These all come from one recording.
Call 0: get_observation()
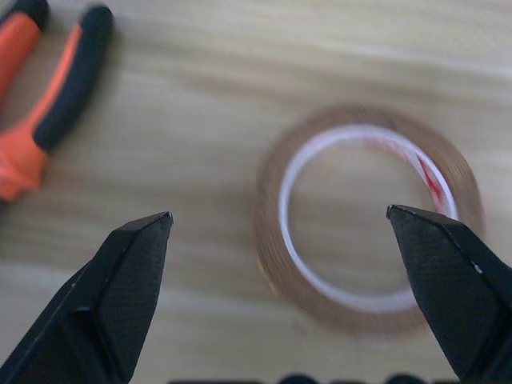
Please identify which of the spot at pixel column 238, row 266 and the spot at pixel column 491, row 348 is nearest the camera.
spot at pixel column 491, row 348
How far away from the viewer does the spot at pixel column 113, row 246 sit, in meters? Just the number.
0.072
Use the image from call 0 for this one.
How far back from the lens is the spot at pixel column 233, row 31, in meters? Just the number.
0.175
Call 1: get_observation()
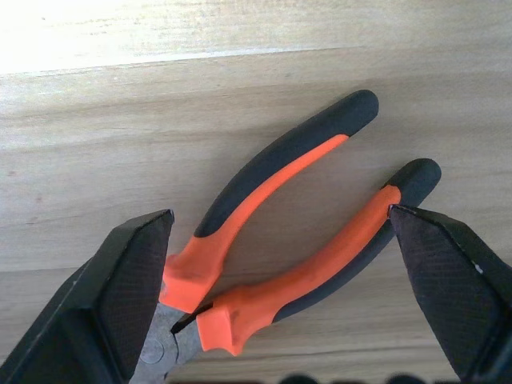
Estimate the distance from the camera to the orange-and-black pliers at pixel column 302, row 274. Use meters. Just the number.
0.129
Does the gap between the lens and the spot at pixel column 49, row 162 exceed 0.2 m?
Nope.
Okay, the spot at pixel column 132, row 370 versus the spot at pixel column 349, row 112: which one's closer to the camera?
spot at pixel column 132, row 370
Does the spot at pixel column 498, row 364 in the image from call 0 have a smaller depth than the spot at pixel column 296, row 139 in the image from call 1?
Yep.
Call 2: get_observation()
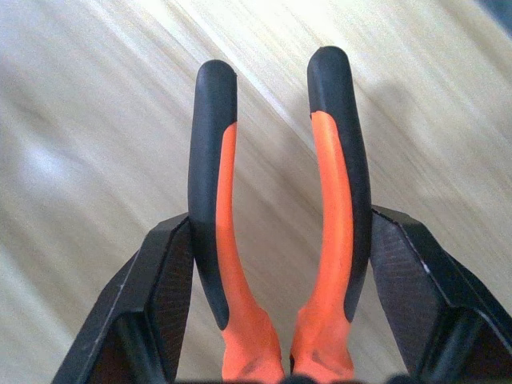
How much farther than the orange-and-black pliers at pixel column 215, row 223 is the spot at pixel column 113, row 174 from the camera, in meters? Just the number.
0.053
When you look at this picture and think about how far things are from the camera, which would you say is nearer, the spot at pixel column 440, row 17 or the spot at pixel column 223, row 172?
spot at pixel column 223, row 172
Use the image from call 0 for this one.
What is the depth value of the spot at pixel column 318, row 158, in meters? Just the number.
0.159
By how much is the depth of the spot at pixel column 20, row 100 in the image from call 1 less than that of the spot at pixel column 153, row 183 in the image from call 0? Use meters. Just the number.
0.027
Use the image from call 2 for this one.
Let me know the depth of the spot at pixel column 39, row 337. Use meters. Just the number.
0.137
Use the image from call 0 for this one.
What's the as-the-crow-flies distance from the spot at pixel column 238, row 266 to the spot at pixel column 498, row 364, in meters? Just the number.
0.095
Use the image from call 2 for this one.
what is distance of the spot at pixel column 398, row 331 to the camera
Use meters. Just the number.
0.076
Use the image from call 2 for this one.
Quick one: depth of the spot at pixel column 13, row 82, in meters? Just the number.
0.141
